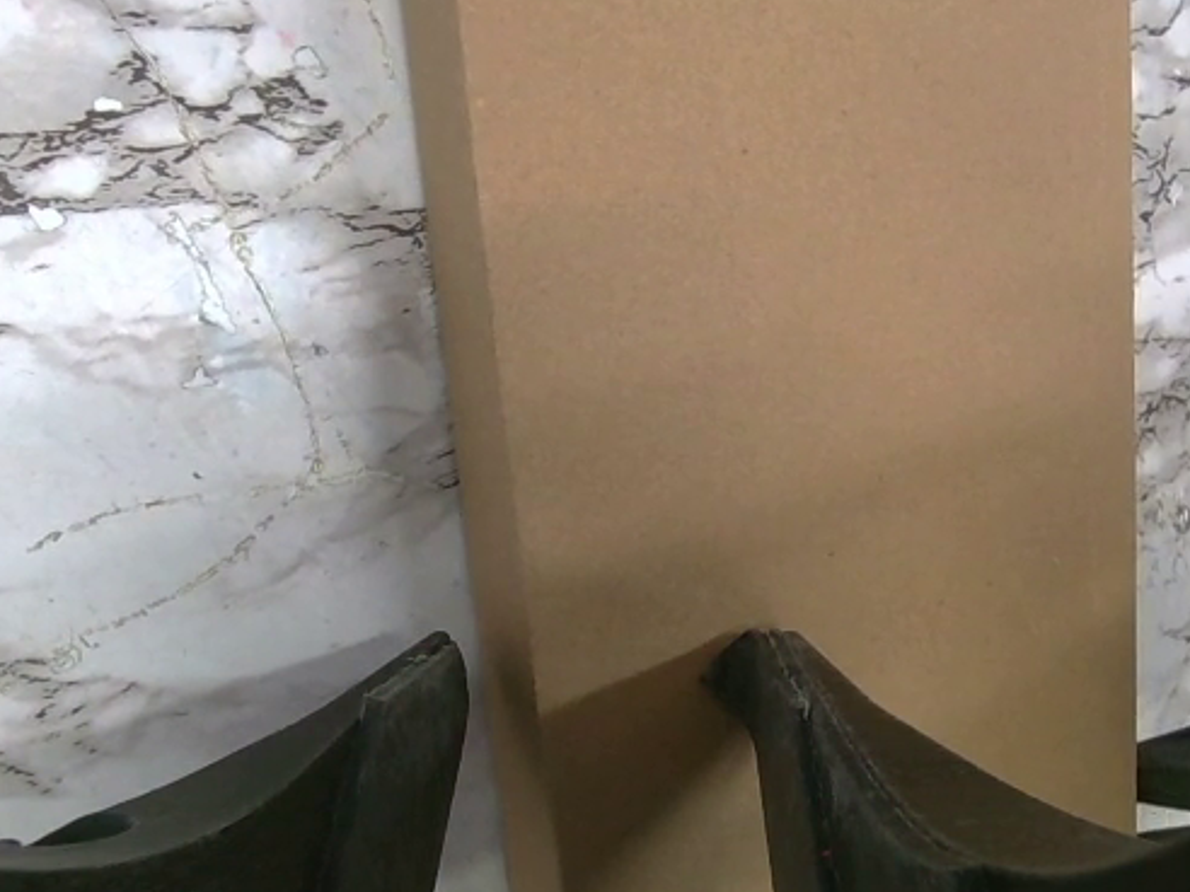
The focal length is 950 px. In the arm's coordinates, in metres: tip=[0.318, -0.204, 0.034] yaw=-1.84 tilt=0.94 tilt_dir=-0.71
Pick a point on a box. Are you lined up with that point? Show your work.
Box: pixel (780, 226)
Going straight down, the gripper lands at: (606, 652)
Gap right in the image ~ 0.022 m
Gap up in the image ~ 0.066 m
Image right, in the arm's axes = (cos(yaw), sin(yaw)) = (cos(-1.84), sin(-1.84)) = (-0.266, -0.964)
Image up, in the arm's axes = (-sin(yaw), cos(yaw)) = (0.964, -0.266)
Move = gap right * image right + gap up * image up = 0.022 * (-0.266, -0.964) + 0.066 * (0.964, -0.266) = (0.058, -0.039) m
Target = tip + move = (0.318, -0.204) + (0.058, -0.039) = (0.376, -0.243) m
Distance to move = sqrt(0.058**2 + (-0.039)**2) = 0.070 m
Lined up (within 0.02 m)? 0.070 >= 0.02, so no
